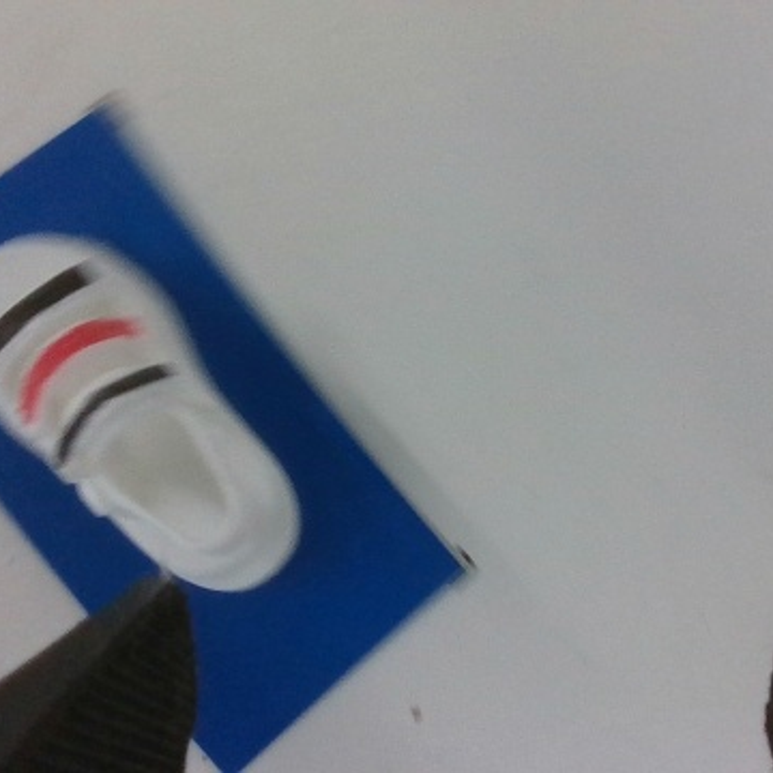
The gap from the gripper tips to the shoe at (78, 353) is around 0.191 meters.
